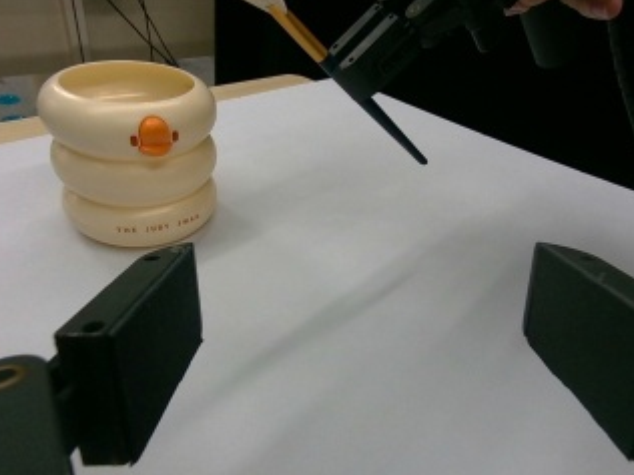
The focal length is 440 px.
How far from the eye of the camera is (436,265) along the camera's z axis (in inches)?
12.97

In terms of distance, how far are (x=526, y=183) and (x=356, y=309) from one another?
11.79 inches

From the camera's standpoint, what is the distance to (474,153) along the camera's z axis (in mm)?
518

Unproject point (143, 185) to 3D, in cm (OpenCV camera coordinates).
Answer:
(-10.4, -3.1, 26.3)

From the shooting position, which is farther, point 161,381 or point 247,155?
point 247,155

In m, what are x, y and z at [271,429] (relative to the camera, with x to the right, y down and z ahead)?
(-0.021, 0.091, 0.207)

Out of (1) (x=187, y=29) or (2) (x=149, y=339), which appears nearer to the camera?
(2) (x=149, y=339)

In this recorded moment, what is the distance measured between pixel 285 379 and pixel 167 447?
6.4cm

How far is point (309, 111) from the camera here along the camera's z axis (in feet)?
1.837

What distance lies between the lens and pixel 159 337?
0.255 feet

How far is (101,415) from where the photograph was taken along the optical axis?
0.066 meters

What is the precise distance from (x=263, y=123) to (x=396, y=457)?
15.59 inches

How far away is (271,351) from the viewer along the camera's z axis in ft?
0.799

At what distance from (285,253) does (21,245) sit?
0.173m

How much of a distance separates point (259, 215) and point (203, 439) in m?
0.189

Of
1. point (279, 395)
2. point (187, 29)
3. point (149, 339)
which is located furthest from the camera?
point (187, 29)

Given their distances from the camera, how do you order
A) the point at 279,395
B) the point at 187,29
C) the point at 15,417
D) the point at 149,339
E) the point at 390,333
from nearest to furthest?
1. the point at 15,417
2. the point at 149,339
3. the point at 279,395
4. the point at 390,333
5. the point at 187,29

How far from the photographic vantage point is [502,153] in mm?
529

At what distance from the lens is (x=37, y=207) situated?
0.321 m

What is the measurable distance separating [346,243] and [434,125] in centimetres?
32.0

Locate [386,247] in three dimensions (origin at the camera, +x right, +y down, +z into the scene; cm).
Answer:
(5.4, 0.8, 34.0)

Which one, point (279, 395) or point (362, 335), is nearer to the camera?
point (279, 395)

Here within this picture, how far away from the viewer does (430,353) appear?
0.258m
